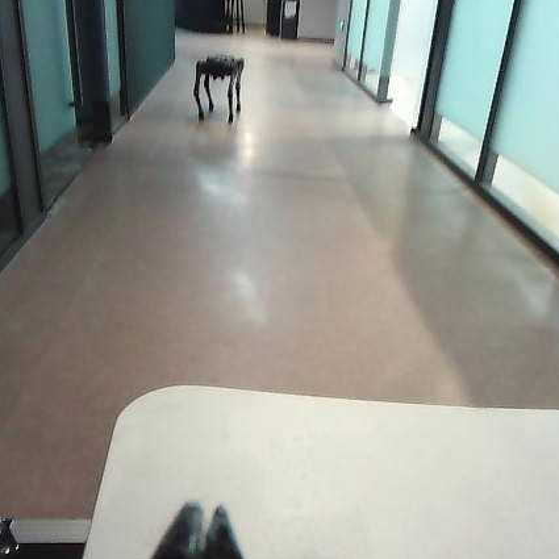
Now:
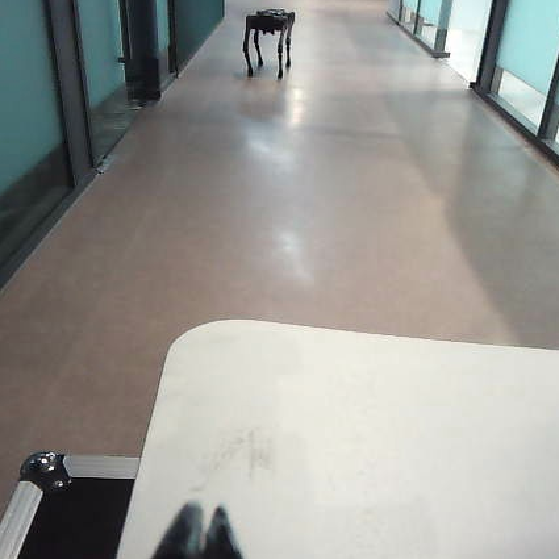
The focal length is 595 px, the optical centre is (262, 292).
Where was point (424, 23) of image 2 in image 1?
[367, 69]
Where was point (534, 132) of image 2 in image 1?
[472, 175]
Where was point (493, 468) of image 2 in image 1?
[425, 531]
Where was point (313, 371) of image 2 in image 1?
[258, 439]
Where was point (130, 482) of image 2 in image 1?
[80, 546]
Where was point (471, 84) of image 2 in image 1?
[413, 130]
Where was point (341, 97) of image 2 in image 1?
[290, 141]
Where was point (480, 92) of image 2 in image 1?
[421, 137]
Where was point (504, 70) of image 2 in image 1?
[443, 116]
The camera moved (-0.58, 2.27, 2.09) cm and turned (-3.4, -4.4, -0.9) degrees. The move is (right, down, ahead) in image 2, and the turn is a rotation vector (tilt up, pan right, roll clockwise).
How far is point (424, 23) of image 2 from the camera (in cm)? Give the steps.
In image 1: (367, 69)
Lens distortion: small
With the camera's turn undone = (367, 69) rotated by (3.4, 4.4, 0.9) degrees = (422, 26)
Parallax in y = 26 − 23 = 3 px, too small to triangulate
Estimated depth ≈ 567.5 cm
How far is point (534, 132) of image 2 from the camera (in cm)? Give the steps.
In image 1: (472, 175)
Lens distortion: small
With the camera's turn undone = (472, 175) rotated by (3.4, 4.4, 0.9) degrees = (530, 137)
Parallax in y = 137 − 132 = 5 px, too small to triangulate
Estimated depth ≈ 327.8 cm
